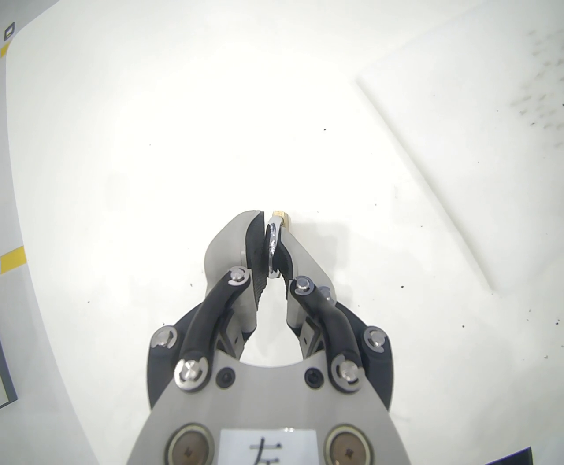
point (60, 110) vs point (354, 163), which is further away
Point (60, 110).
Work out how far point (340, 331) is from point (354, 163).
0.137 meters.
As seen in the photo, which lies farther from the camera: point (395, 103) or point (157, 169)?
Point (157, 169).
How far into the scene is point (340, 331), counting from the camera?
0.070 meters.
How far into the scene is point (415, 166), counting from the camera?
0.159 meters.
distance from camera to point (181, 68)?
0.187 meters.
